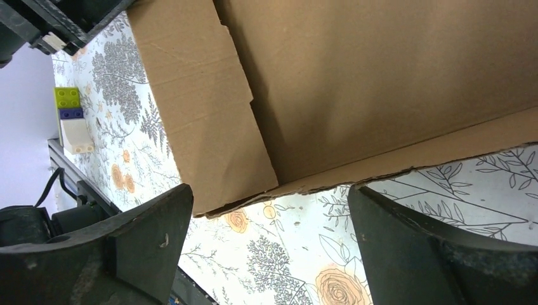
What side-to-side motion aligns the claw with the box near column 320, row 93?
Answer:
right: 3.1 cm
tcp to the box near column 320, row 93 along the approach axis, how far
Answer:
roughly 5.9 cm
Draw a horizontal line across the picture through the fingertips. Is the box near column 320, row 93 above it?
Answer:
yes
